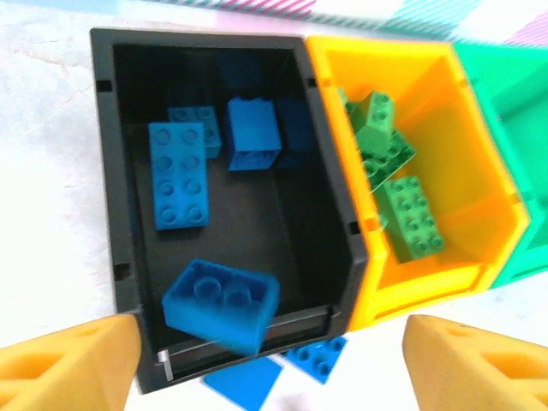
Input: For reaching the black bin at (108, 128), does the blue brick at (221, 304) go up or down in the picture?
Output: up
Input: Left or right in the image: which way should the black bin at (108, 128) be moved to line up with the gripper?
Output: right
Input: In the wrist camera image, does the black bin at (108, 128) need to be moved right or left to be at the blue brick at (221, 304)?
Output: right
